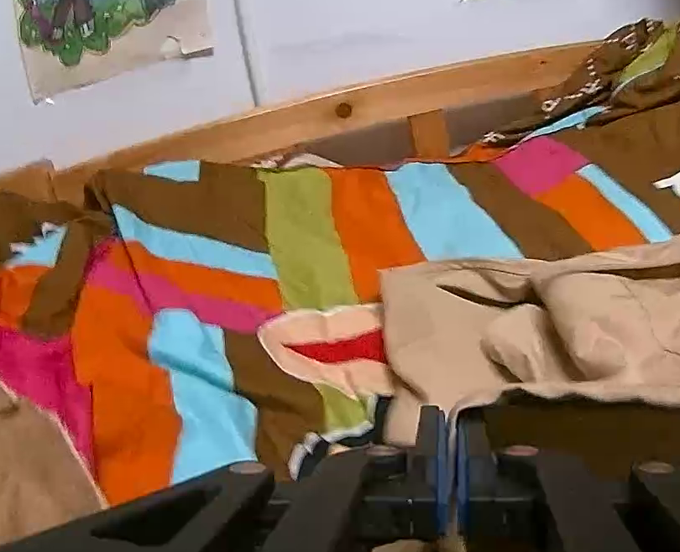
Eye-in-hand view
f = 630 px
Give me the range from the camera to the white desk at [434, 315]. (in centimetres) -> There isn't a white desk in this view.
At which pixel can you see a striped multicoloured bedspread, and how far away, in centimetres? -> [309, 245], 63.0 cm
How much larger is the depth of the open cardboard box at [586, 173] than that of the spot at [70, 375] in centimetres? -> I don't see any open cardboard box in this image.
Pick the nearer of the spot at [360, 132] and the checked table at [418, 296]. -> I don't see any checked table in this image.
